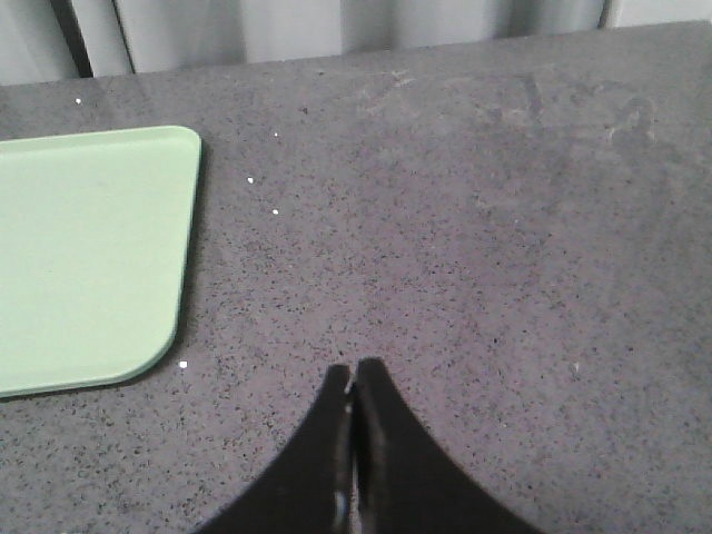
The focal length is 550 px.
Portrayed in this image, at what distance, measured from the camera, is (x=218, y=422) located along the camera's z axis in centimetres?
30.3

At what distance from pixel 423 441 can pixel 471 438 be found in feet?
0.743

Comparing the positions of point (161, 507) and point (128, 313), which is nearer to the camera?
point (161, 507)

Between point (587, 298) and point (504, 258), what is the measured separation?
0.059 meters

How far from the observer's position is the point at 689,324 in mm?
336

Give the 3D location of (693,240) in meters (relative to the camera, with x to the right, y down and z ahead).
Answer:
(0.238, -0.009, 0.385)

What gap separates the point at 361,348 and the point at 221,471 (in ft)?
0.337

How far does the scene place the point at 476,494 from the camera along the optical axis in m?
0.068

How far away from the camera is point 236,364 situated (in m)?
0.329

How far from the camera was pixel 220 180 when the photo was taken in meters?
0.456

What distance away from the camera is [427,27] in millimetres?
610

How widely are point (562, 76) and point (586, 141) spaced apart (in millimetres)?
114

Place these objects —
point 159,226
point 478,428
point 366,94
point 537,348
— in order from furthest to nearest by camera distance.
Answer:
point 366,94
point 159,226
point 537,348
point 478,428

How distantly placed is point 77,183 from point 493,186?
34.0 centimetres

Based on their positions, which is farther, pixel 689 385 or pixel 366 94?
pixel 366 94

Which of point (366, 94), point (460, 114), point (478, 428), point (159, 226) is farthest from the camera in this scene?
point (366, 94)

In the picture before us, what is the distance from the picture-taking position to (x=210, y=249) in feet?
1.308

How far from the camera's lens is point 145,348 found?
0.336 metres

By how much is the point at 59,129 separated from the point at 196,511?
0.402 meters

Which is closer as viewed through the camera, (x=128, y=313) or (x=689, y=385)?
(x=689, y=385)

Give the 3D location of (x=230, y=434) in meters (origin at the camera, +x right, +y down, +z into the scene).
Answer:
(-0.066, 0.098, 0.298)

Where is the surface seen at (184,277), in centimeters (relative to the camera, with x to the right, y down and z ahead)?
(-11.4, 1.6, 37.1)

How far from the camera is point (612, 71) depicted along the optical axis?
55.5 centimetres
